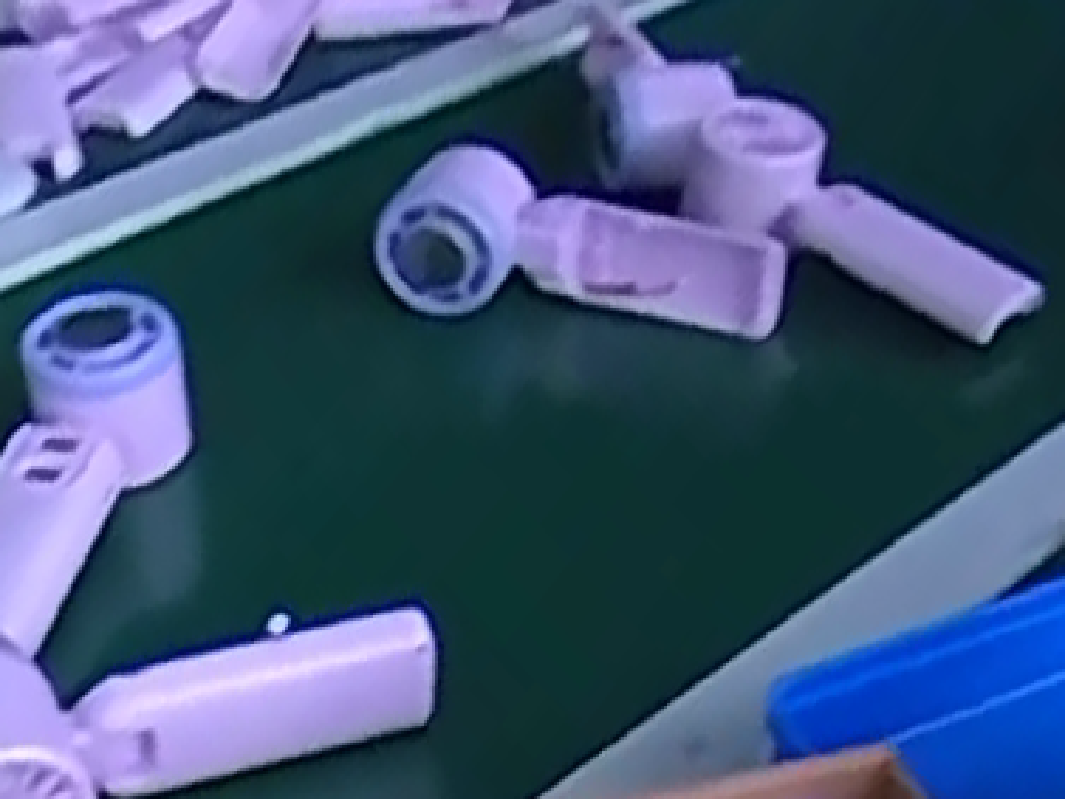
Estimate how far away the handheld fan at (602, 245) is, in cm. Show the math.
Edges: (376, 223), (786, 256)
Physical span ~ 17.4 cm
Apparent span = sqrt((786 - 376)**2 + (256 - 223)**2) = 411 px
Focal length ~ 2040 px
Distance from the camera = focal length * physical span / apparent span = 2040 * 17.4 / 411 = 86.4 cm
